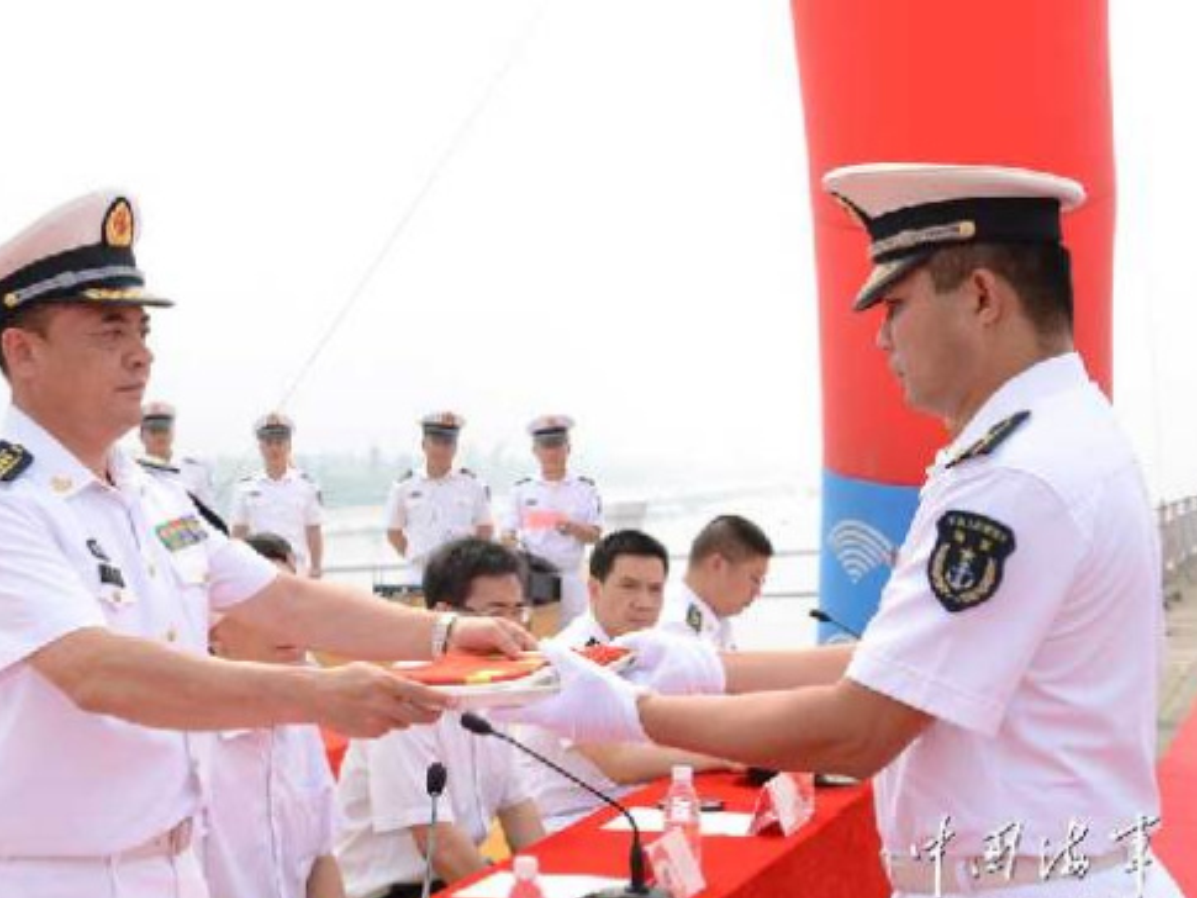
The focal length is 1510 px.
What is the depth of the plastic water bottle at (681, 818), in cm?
246.9
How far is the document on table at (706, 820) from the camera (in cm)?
270.4
